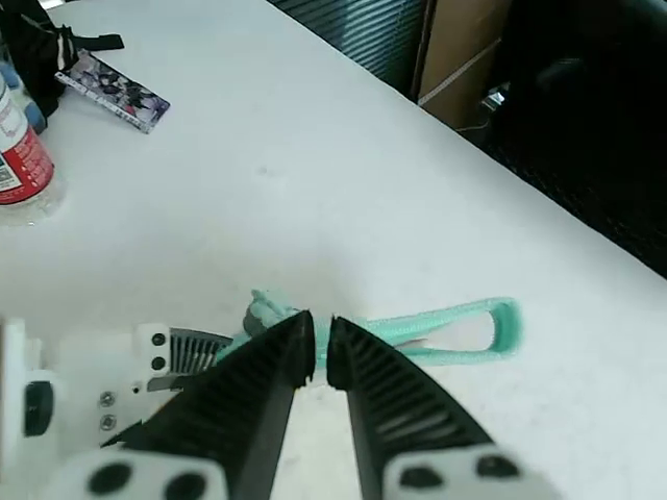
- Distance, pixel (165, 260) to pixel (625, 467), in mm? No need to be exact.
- Roughly 414 mm.
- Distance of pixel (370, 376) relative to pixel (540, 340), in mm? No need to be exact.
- Roughly 358 mm.
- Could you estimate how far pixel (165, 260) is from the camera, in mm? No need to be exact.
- Roughly 413 mm.
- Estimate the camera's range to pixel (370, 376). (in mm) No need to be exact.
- Roughly 107 mm.
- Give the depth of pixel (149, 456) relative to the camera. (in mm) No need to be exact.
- Roughly 76 mm.
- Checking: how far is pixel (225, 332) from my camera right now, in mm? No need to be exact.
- Roughly 385 mm.
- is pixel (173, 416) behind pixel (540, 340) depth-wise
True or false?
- False.
